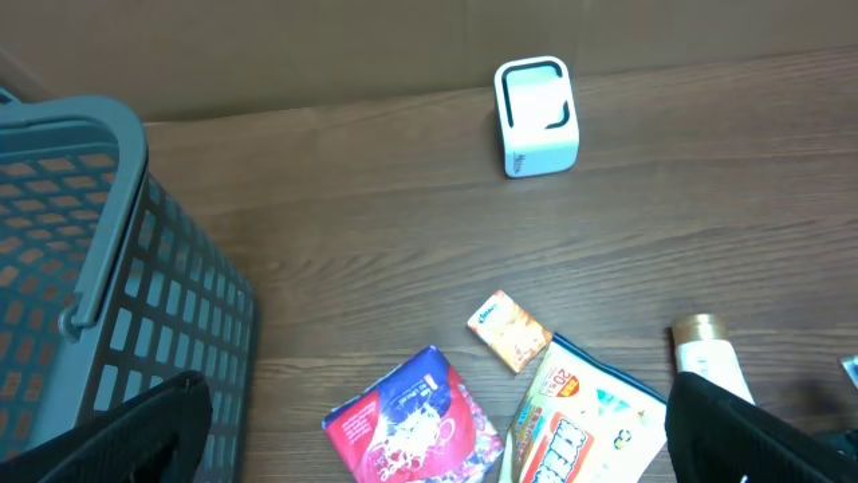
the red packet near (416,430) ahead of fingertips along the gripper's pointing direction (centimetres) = 21.2
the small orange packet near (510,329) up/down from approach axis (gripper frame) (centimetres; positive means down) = 21.1
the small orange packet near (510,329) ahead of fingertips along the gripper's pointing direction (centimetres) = 30.0
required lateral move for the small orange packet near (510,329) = right
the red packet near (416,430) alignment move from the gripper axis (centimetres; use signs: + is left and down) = 1.3, 25.8
